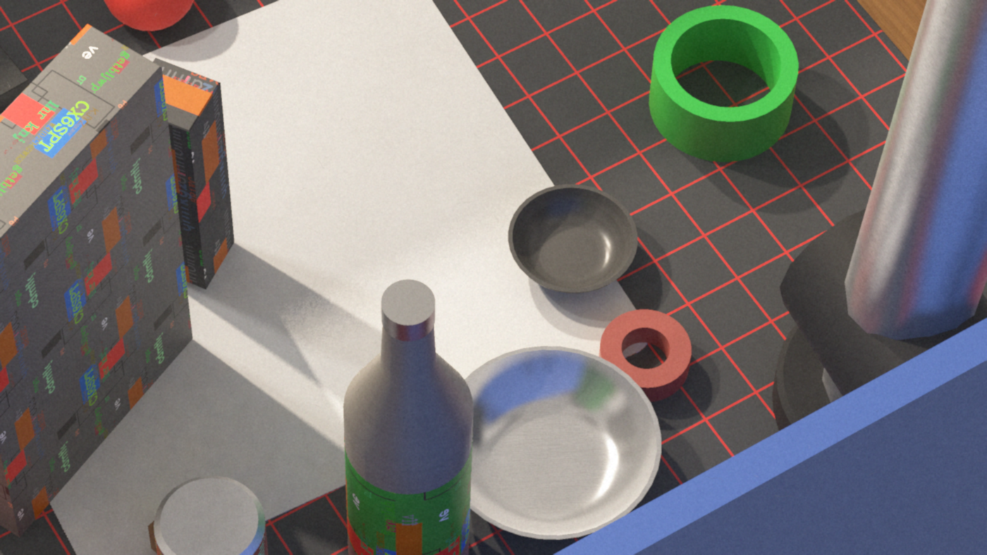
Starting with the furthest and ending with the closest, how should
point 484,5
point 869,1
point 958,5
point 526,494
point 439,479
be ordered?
point 869,1 → point 484,5 → point 526,494 → point 439,479 → point 958,5

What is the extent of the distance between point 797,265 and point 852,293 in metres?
0.06

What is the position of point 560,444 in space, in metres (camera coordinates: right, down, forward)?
(0.043, 0.108, 1.968)

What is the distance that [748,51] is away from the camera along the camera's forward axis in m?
2.13

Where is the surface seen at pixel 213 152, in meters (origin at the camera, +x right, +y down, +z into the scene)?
(-0.178, -0.080, 1.937)

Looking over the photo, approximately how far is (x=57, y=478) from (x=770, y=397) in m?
0.47

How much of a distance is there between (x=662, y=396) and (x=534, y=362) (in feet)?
0.29

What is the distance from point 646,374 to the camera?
1.98m

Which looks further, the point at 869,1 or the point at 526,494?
the point at 869,1

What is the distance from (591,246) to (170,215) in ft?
1.05

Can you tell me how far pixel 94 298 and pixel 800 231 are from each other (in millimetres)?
508

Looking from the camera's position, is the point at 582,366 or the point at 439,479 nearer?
the point at 439,479

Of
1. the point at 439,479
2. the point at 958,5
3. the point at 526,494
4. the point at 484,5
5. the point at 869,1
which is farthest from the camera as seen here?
the point at 869,1

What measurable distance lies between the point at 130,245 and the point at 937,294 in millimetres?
487

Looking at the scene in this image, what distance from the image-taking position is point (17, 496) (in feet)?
6.20

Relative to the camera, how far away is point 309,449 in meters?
1.97

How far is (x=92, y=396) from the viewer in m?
1.91

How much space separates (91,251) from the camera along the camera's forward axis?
1801 mm

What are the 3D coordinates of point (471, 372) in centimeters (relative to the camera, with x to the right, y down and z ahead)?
(-1.4, 6.2, 196.1)

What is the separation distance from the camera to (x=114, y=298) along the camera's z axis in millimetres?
1865

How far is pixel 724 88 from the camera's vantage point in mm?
2132

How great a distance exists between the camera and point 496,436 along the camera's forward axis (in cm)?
197.0

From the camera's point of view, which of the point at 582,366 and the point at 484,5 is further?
the point at 484,5
